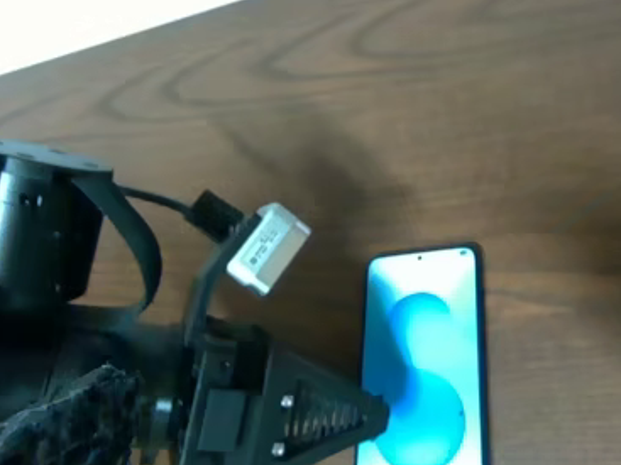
### whats the distance gripper tips -> the phone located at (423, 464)
~22.7 centimeters.

